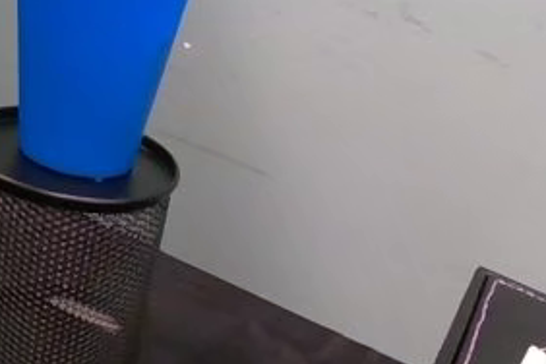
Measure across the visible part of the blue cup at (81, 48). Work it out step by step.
True span ≈ 5.1 cm
Opposite edges: (18, 28), (161, 75)
Span in pixels = √((161 − 18)² + (75 − 28)²) = 151 px
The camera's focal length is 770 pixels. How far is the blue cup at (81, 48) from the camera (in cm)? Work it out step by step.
Distance = focal length × true span ÷ span in pixels = 770 × 5.1 ÷ 151 = 26.0 cm
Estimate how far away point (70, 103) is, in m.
0.270
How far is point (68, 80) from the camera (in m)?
0.264
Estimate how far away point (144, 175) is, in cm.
30.2
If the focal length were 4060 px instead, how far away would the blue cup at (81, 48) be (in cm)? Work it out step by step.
Distance = focal length × true span ÷ span in pixels = 4060 × 5.1 ÷ 151 = 137.1 cm
